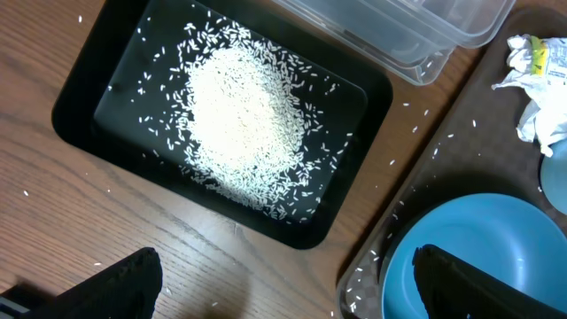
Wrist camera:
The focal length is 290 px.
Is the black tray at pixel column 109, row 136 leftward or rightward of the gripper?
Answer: left
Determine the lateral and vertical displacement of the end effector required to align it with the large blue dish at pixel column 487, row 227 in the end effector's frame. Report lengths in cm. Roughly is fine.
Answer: 22 right; 13 down
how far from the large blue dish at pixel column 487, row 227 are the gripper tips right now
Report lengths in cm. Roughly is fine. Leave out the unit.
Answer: 32
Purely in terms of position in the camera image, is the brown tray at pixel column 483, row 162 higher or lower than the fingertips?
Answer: higher
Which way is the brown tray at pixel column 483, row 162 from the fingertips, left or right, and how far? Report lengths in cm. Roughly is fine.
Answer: 22 right
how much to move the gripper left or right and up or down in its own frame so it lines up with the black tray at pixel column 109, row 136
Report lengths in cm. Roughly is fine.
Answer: 18 left; 3 down
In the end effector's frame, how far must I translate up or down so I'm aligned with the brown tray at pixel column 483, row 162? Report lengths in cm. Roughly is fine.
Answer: 7 down
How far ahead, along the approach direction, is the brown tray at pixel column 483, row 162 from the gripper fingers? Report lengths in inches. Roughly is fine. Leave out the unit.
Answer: 8
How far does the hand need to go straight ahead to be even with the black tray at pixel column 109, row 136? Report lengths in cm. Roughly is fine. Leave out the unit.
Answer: 20
